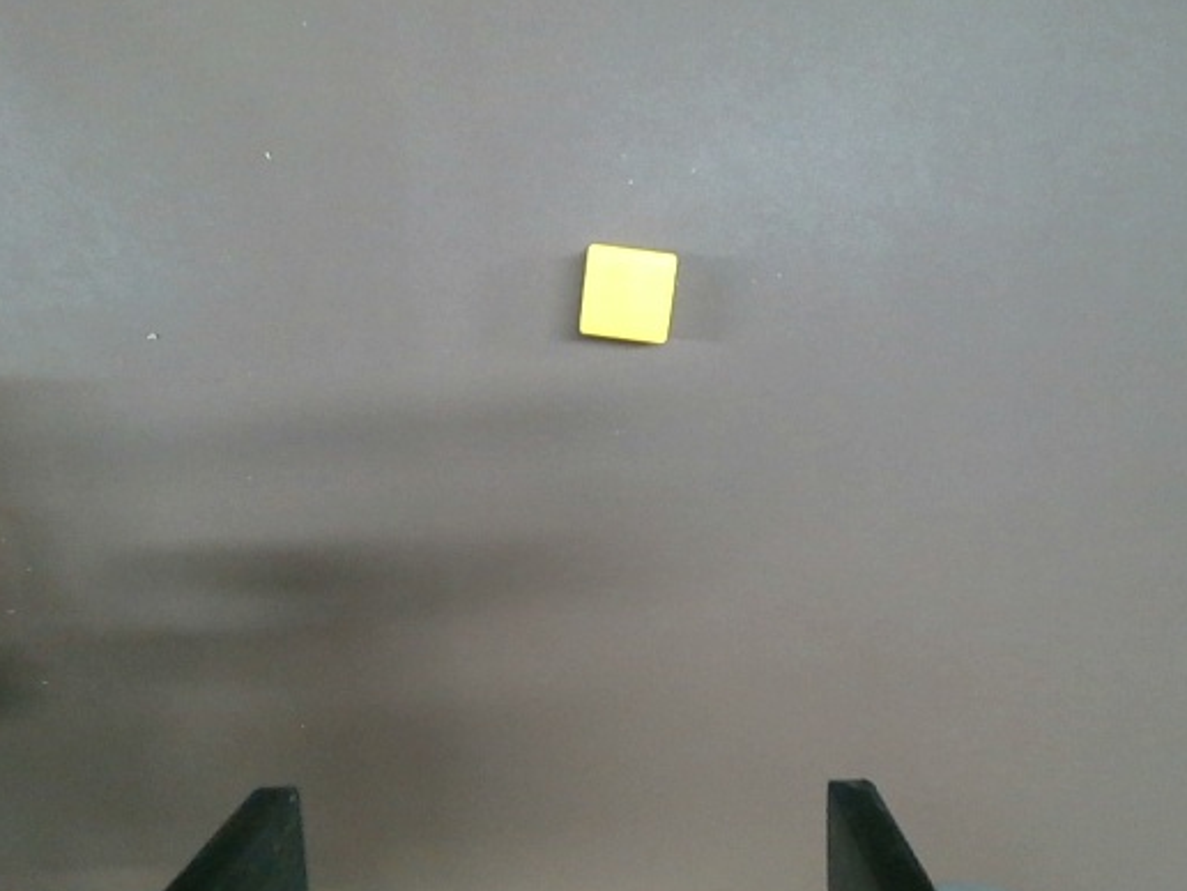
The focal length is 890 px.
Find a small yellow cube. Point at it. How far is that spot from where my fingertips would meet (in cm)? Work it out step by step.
Where the fingertips would meet: at (566, 797), depth ≈ 16.4 cm
Small yellow cube: at (626, 279), depth ≈ 51.1 cm
Forward = object depth − fingertip depth = 51.1 − 16.4 = 34.7 cm
Right of the fingertips ≈ 1.2 cm
Down from the fingertips ≈ -17.1 cm
Distance = √(forward² + right² + down²) = √(34.7² + 1.2² + (-17.1)²) = 38.7 cm
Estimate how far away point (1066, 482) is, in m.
0.571
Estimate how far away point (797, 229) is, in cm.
53.9
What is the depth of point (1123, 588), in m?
0.586
